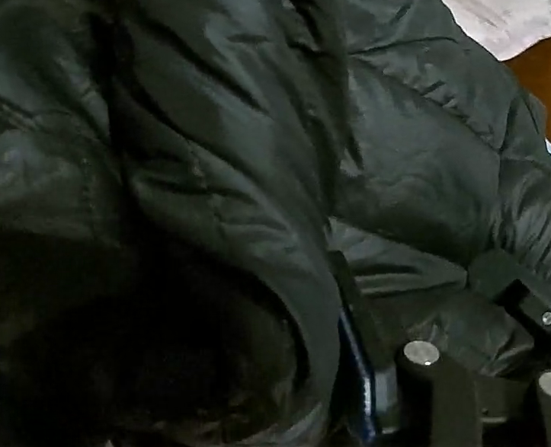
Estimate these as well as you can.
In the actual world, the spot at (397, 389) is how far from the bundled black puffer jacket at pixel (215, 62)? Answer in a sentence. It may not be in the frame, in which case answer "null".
Taking depth into account, the spot at (397, 389) and the bundled black puffer jacket at pixel (215, 62) are 0.064 m apart.

